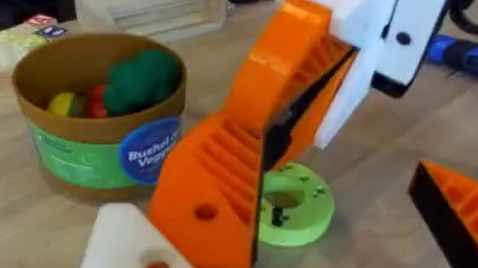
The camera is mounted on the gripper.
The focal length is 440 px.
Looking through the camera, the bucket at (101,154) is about 13.2 inches away.
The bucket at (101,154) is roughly 4.6 inches across.
